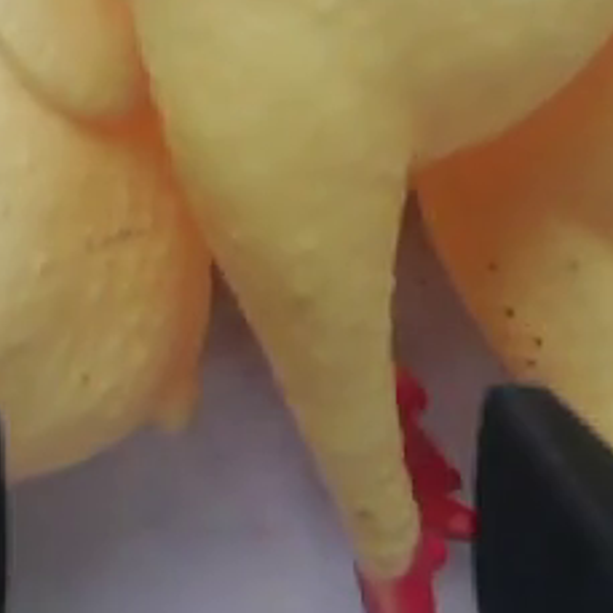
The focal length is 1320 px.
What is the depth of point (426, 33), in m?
0.161
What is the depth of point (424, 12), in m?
0.159
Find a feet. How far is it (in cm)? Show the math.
Pixel: (434, 472)
Opposite edges: (396, 373), (456, 540)
Apparent size = √((456 - 396)² + (540 - 373)²) = 177 px
Actual size ≈ 3.4 cm
Distance = focal length · actual size / apparent size = 1320 · 3.4 / 177 = 25.4 cm
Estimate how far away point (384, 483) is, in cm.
19.3
